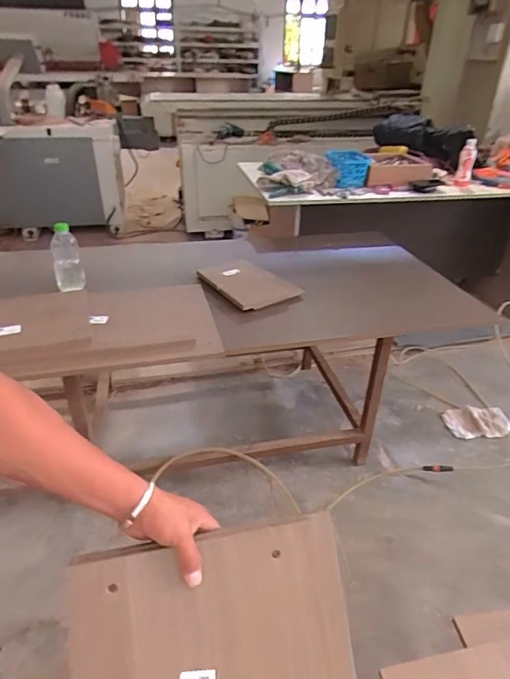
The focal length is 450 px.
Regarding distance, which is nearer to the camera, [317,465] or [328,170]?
[317,465]

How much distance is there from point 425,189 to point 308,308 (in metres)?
0.97

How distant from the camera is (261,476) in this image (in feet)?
5.22

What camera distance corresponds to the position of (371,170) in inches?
76.55

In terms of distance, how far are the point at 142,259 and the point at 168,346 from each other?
0.60 metres

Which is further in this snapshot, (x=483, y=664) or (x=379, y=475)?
(x=379, y=475)

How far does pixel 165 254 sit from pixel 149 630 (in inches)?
50.38

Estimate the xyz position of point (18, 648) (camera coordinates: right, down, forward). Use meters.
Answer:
(-0.600, 0.784, 1.134)

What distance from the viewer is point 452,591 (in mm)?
1293

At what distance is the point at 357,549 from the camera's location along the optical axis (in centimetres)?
140.9

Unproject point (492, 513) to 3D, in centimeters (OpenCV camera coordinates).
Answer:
(78.7, 57.6, 148.4)

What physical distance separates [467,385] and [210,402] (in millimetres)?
1188

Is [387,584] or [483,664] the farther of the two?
[387,584]

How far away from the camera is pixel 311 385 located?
6.602 ft

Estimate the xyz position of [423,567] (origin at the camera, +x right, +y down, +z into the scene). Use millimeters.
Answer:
(512, 693, 1357)

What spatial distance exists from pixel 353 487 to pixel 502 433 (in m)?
0.68

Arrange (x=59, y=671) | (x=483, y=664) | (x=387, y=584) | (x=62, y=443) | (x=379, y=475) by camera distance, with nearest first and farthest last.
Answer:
(x=62, y=443) < (x=483, y=664) < (x=59, y=671) < (x=387, y=584) < (x=379, y=475)

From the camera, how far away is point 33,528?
1379 mm

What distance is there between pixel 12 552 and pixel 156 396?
0.80 m

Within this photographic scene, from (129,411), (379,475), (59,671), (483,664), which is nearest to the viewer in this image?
(483,664)

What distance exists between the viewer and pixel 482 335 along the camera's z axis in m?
2.30

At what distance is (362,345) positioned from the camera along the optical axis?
2.18m

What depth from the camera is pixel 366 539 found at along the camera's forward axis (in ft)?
4.72
